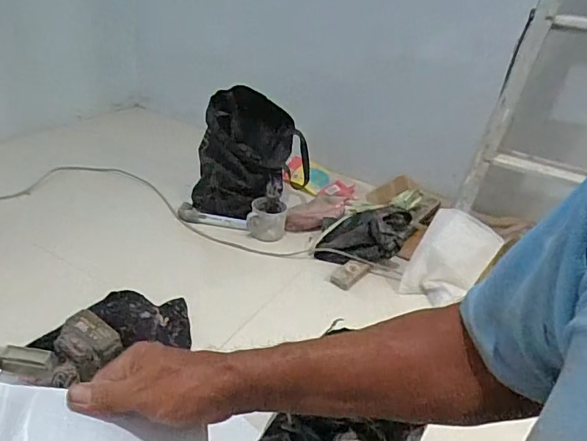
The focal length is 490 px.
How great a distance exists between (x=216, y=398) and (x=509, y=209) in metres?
1.479

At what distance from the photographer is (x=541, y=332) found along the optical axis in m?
0.310

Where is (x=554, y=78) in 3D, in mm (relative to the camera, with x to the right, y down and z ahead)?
(616, -336, 1187)

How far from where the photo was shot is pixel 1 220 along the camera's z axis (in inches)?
45.70

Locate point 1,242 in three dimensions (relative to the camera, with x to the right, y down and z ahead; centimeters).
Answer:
(-70.5, 5.4, 113.4)

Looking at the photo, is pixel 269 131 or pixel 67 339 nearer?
pixel 67 339

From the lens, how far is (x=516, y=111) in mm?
1205

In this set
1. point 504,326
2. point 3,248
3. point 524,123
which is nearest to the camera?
point 504,326

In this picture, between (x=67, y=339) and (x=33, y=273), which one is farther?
(x=33, y=273)

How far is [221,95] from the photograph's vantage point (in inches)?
52.29

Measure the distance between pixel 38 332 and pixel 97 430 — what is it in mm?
938

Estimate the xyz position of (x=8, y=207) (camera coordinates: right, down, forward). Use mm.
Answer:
(-736, -33, 1212)

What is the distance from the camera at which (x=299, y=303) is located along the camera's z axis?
1.195m

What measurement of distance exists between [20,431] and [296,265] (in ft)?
3.069

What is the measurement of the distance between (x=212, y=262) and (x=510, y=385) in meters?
0.979

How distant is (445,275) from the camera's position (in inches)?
47.79

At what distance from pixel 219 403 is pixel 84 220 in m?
0.989

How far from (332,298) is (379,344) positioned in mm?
811

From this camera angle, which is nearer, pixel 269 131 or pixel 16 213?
pixel 16 213

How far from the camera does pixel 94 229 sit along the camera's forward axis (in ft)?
4.092

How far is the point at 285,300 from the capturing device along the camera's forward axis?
3.940ft

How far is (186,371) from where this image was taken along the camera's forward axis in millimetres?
402

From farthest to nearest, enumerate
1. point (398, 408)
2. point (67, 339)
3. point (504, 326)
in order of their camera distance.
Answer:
point (67, 339) → point (398, 408) → point (504, 326)
